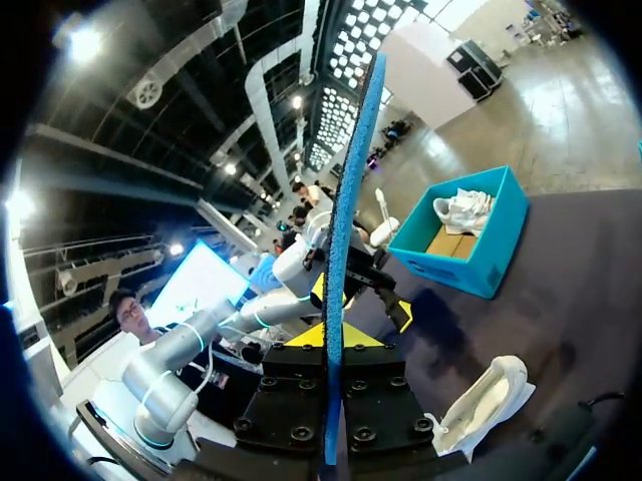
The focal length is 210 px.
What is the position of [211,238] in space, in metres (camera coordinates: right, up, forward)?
(-4.423, 0.265, 6.621)

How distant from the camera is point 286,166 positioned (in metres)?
7.761

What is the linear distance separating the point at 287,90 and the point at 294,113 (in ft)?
4.568

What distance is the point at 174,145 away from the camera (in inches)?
148.32

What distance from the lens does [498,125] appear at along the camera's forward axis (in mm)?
2139

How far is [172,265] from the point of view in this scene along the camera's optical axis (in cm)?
547.9

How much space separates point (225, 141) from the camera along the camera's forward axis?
539.8 centimetres

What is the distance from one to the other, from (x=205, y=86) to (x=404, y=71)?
501.0cm

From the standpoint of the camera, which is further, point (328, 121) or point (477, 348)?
point (328, 121)

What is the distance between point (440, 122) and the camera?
4.625 metres

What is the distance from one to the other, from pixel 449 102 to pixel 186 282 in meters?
6.311

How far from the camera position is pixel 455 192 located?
1.967ft

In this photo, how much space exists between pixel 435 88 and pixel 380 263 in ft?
17.278

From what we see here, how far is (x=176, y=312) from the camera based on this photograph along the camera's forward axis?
142.5cm

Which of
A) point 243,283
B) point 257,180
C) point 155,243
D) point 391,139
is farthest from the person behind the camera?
point 257,180

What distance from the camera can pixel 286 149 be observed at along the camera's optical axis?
7662 millimetres

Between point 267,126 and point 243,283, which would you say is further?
point 267,126

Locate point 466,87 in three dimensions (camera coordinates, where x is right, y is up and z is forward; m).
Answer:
(3.240, 3.909, 3.301)

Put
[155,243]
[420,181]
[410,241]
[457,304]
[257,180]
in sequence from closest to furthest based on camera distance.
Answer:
1. [457,304]
2. [410,241]
3. [420,181]
4. [155,243]
5. [257,180]

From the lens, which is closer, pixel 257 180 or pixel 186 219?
pixel 186 219

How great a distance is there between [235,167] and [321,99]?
420.6cm

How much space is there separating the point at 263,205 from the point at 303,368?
8534 mm

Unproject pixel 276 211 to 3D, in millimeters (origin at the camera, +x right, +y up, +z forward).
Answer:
(-2280, 1339, 7914)
